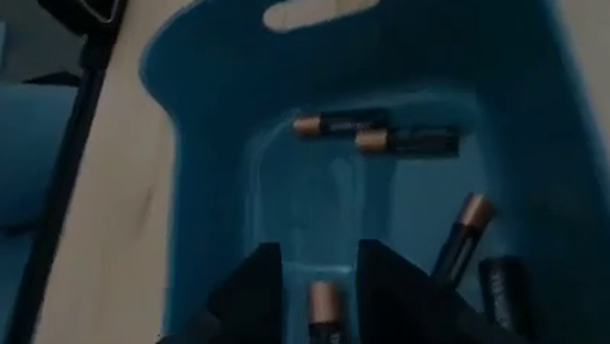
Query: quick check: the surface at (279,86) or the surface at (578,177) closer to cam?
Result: The closer one is the surface at (578,177).
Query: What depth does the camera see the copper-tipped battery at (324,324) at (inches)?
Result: The depth is 7.9 in.
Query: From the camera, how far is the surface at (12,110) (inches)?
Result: About 20.1 in from the camera.
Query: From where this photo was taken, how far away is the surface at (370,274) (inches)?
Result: About 3.5 in from the camera.
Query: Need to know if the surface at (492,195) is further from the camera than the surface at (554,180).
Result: Yep
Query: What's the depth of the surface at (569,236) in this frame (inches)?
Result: Roughly 6.1 in.
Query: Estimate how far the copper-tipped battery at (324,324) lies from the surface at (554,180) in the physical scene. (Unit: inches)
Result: approx 3.9 in
